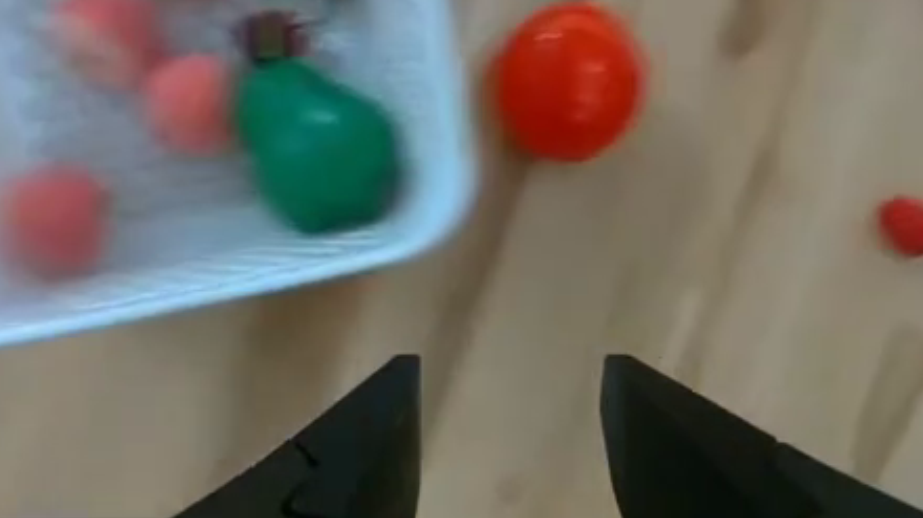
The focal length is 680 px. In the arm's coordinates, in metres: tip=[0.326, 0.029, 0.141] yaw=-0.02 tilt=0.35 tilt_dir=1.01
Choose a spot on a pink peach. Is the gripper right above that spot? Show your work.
Pink peach: pixel (105, 26)
Spot straight below the gripper: (415, 305)
Offset right in the image ≈ -0.102 m
Offset up in the image ≈ 0.094 m
Image right, in the arm's axes = (cos(yaw), sin(yaw)) = (cos(-0.02), sin(-0.02)) = (1.000, -0.020)
Image up, in the arm's axes = (-sin(yaw), cos(yaw)) = (0.020, 1.000)
Move = offset right · image right + offset up · image up = -0.102 · (1.000, -0.020) + 0.094 · (0.020, 1.000) = (-0.100, 0.096) m
Goal = tip + move = (0.326, 0.029) + (-0.100, 0.096) = (0.226, 0.125) m
Distance to move = √((-0.100)² + 0.096²) = 0.139 m
Lined up (within 0.02 m)? 0.139 ≥ 0.02, so no
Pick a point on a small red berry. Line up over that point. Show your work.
Small red berry: pixel (915, 223)
Spot straight below the gripper: (415, 305)
Offset right in the image ≈ 0.213 m
Offset up in the image ≈ 0.031 m
Image right, in the arm's axes = (cos(yaw), sin(yaw)) = (cos(-0.02), sin(-0.02)) = (1.000, -0.020)
Image up, in the arm's axes = (-sin(yaw), cos(yaw)) = (0.020, 1.000)
Move = offset right · image right + offset up · image up = 0.213 · (1.000, -0.020) + 0.031 · (0.020, 1.000) = (0.214, 0.027) m
Goal = tip + move = (0.326, 0.029) + (0.214, 0.027) = (0.540, 0.056) m
Distance to move = √(0.214² + 0.027²) = 0.216 m
Lined up to begin with (within 0.02 m)? 0.216 ≥ 0.02, so no
